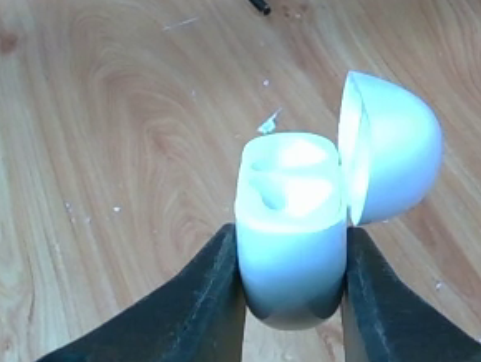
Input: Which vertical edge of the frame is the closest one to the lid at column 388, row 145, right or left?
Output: right
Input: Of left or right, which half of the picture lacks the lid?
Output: left
